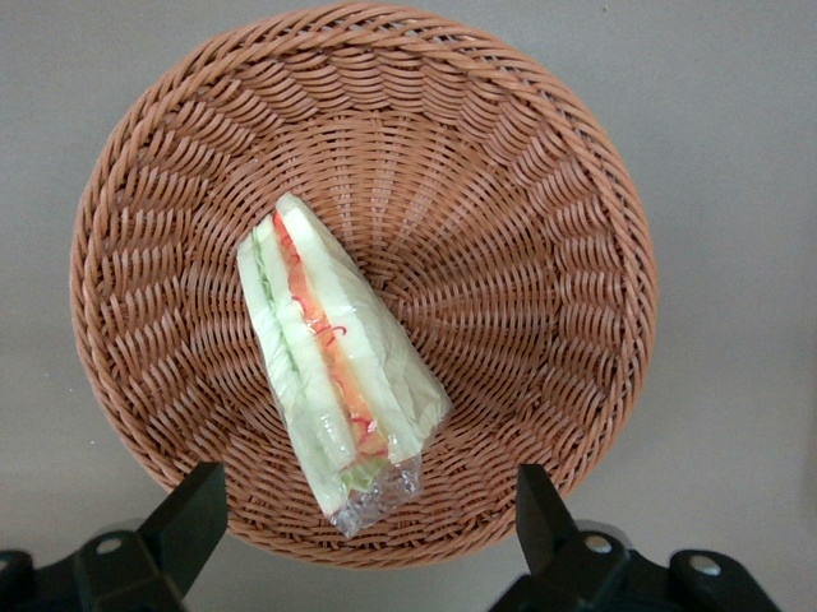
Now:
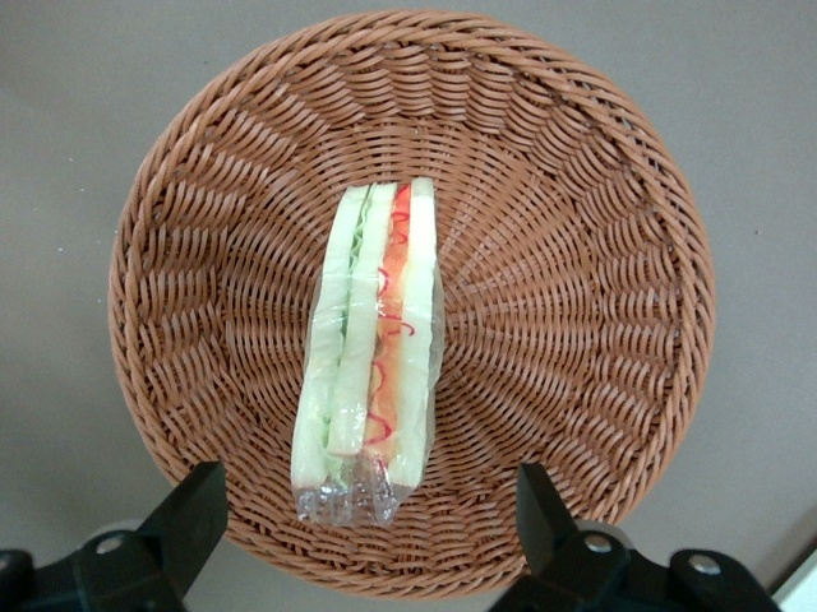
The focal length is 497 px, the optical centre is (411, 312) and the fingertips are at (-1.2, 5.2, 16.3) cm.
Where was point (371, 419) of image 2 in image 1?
[351, 423]
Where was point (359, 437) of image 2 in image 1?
[349, 446]
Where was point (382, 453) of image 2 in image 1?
[373, 444]
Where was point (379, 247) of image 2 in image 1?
[283, 280]
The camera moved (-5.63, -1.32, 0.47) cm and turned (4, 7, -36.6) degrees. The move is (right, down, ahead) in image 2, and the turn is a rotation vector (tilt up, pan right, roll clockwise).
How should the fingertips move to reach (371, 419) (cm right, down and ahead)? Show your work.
In image 1: (351, 423)
Lens distortion: small
Corrected for the turn = (351, 423) rotated by (-4, -7, 36.6) degrees = (222, 382)
Shift in x = 222 - 371 = -149 px
Pixels from centre = 222 - 411 = -189 px
Depth = (focal length * move right - pixels from centre * move ahead) / shift = (497 * (-5.63) - (-189) * 0.47) / (-149) = (-2798.11 - (-88.83)) / (-149) = -2709.28 / (-149) = 18.2 cm
Right of the camera = (x - centre x) * depth / focal length = (371 - 411) * 18.2 / 497 = -1.5 cm
Down from the camera = (y - centre y) * depth / focal length = (419 - 312) * 18.2 / 497 = 3.9 cm
From the fingertips = (right, down, depth) - fingertips = (-1.5, 3.9, 18.2) - (-1.2, 5.2, 16.3) = (-0.3, -1.3, 1.9) cm
Between the fingers? no
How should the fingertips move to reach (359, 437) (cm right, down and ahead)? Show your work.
In image 1: (349, 446)
Lens distortion: small
Corrected for the turn = (349, 446) rotated by (-4, -7, 36.6) degrees = (205, 400)
Shift in x = 205 - 359 = -154 px
Pixels from centre = 205 - 411 = -206 px
Depth = (focal length * move right - pixels from centre * move ahead) / shift = (497 * (-5.63) - (-206) * 0.47) / (-154) = (-2798.11 - (-96.82)) / (-154) = -2701.29 / (-154) = 17.5 cm
Right of the camera = (x - centre x) * depth / focal length = (359 - 411) * 17.5 / 497 = -1.8 cm
Down from the camera = (y - centre y) * depth / focal length = (437 - 312) * 17.5 / 497 = 4.4 cm
From the fingertips = (right, down, depth) - fingertips = (-1.8, 4.4, 17.5) - (-1.2, 5.2, 16.3) = (-0.6, -0.8, 1.2) cm
Between the fingers? maybe
